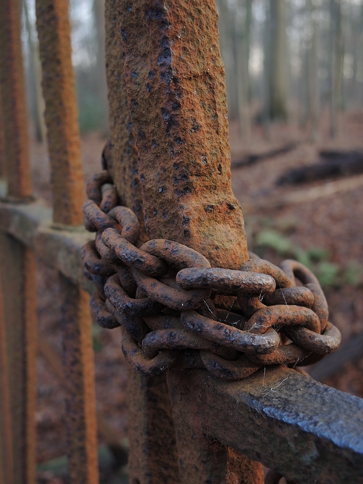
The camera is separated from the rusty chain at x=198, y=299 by 24.6 cm.
